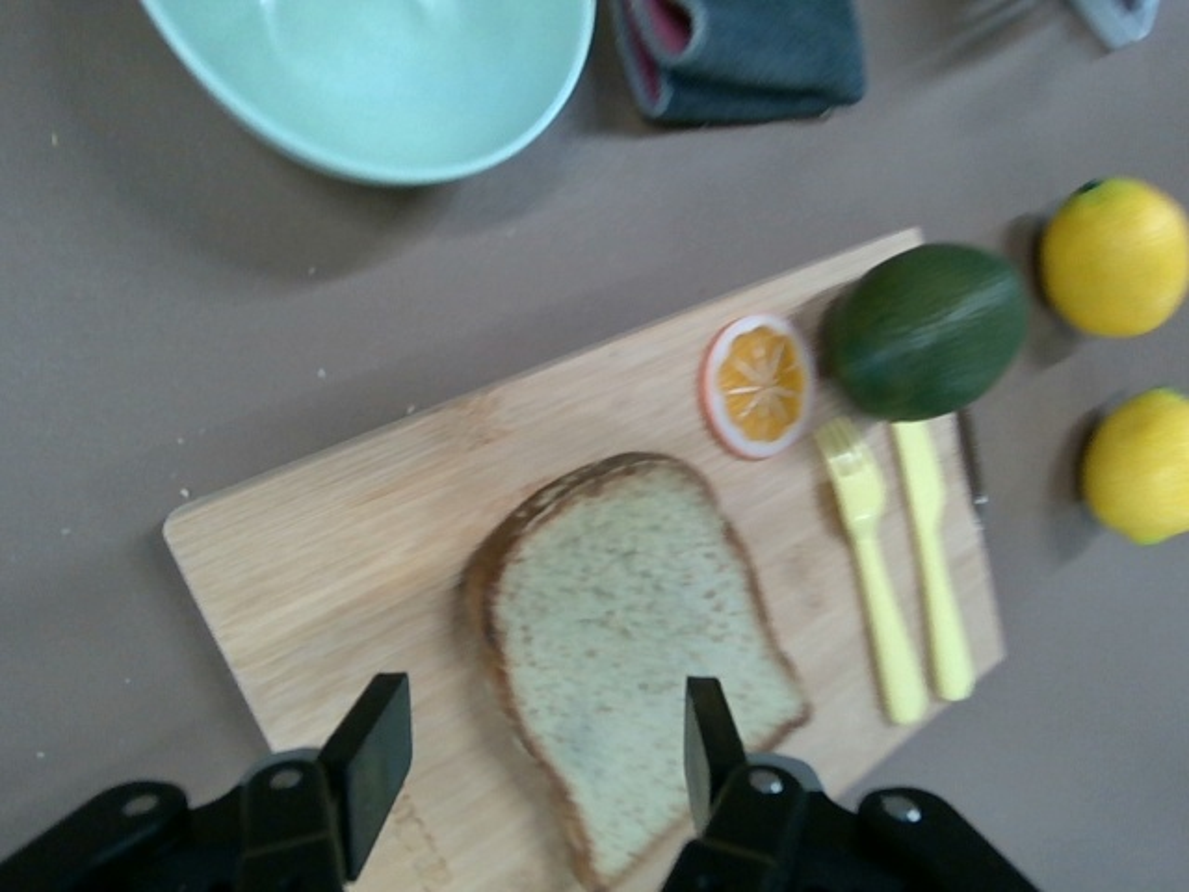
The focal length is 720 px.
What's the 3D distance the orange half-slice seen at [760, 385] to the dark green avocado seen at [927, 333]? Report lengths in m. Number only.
0.065
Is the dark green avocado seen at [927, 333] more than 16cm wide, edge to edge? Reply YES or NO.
NO
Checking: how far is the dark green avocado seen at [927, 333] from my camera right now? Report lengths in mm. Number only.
265
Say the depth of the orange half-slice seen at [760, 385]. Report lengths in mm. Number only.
293
